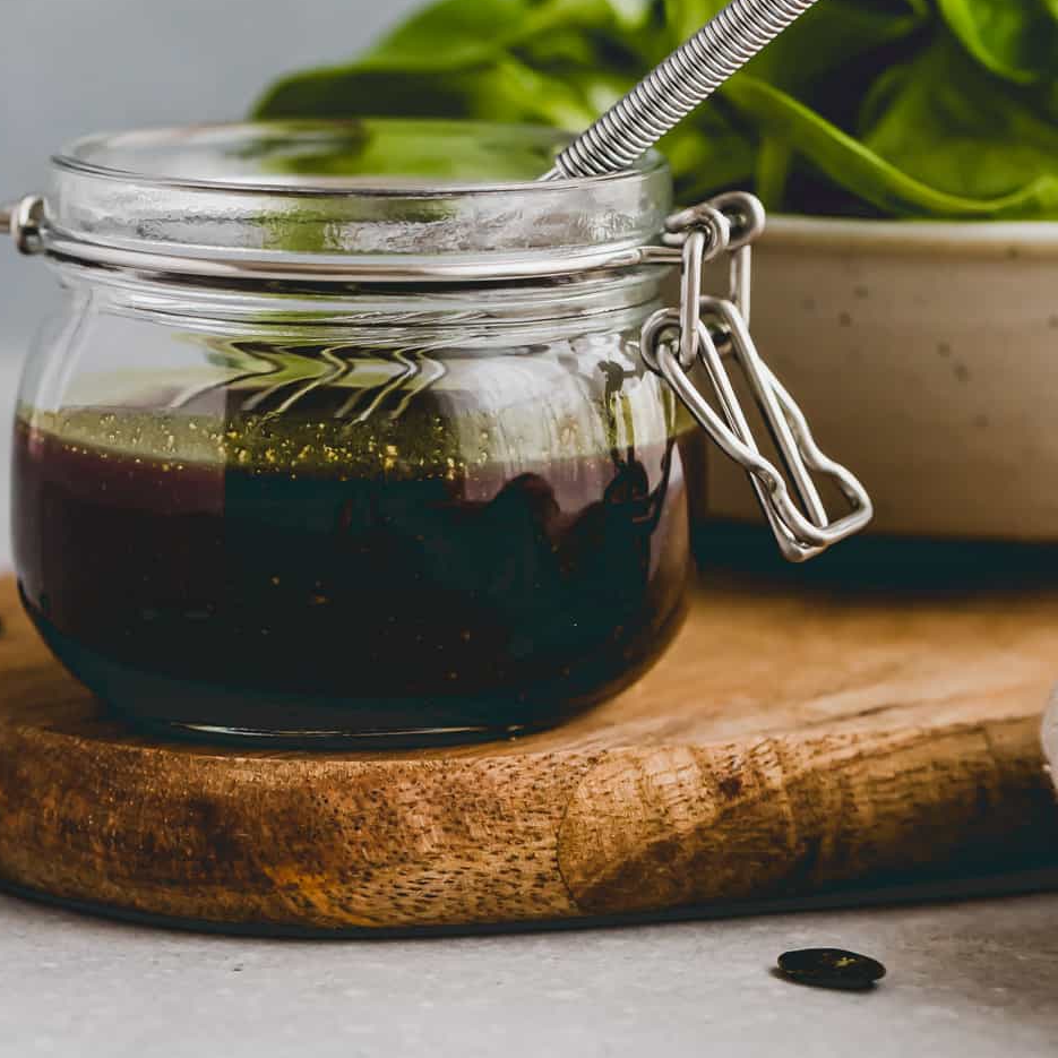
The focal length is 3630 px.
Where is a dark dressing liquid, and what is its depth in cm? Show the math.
Location: (344, 576)
Opposite edges: (20, 558), (686, 588)
Apparent span = sqrt((686 - 20)^2 + (588 - 558)^2) = 667 px
Actual span: about 9.2 cm
Depth = focal length * actual span / apparent span = 3630 * 9.2 / 667 = 50.1 cm
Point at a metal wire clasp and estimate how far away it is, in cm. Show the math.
Location: (770, 396)
Opposite edges: (676, 213), (815, 556)
Apparent span = sqrt((815 - 676)^2 + (556 - 213)^2) = 370 px
Actual span: about 5.2 cm
Depth = focal length * actual span / apparent span = 3630 * 5.2 / 370 = 51.0 cm
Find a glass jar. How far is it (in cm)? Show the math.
Location: (352, 429)
Opposite edges: (23, 380), (694, 484)
Apparent span = sqrt((694 - 23)^2 + (484 - 380)^2) = 679 px
Actual span: about 9.4 cm
Depth = focal length * actual span / apparent span = 3630 * 9.4 / 679 = 50.3 cm
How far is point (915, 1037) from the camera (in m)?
0.476
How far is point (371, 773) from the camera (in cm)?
50.2
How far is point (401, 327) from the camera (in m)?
0.503
